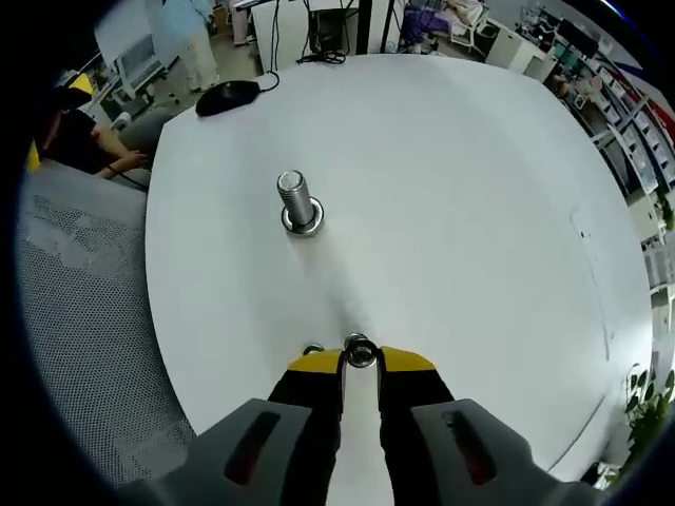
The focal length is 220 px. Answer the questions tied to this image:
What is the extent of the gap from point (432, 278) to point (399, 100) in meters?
0.26

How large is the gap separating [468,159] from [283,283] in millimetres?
261

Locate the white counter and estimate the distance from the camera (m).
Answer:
[475, 211], 0.215 m

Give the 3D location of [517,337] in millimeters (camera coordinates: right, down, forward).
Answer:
(178, 93, 173)

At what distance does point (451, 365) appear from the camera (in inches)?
6.55

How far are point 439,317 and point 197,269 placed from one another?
0.23 metres

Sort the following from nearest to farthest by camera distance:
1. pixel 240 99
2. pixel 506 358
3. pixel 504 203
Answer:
pixel 506 358 < pixel 504 203 < pixel 240 99

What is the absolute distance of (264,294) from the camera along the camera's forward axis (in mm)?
181

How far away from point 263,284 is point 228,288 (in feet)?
0.12

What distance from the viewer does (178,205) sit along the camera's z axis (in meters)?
0.20

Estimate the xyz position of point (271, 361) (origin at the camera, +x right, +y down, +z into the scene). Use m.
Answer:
(-0.066, 0.094, 0.163)

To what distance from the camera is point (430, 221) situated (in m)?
0.21

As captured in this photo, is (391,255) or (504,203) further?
(504,203)

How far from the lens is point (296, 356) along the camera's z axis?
166 mm

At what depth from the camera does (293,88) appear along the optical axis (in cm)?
27.4

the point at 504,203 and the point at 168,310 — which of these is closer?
the point at 168,310

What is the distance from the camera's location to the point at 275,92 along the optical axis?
270 millimetres

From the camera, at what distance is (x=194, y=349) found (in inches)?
6.29
